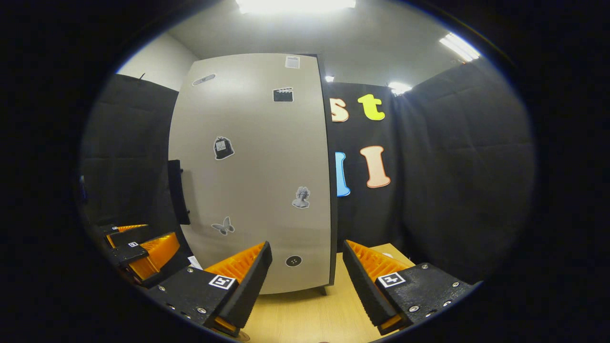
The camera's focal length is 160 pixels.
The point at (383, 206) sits 92.3 centimeters from the camera.
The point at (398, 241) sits 86.5 centimeters from the camera.
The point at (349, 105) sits 110.3 centimeters from the camera.
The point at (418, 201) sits 79.9 centimeters from the camera.
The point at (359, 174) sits 98.0 centimeters from the camera.
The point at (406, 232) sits 82.7 centimeters from the camera.
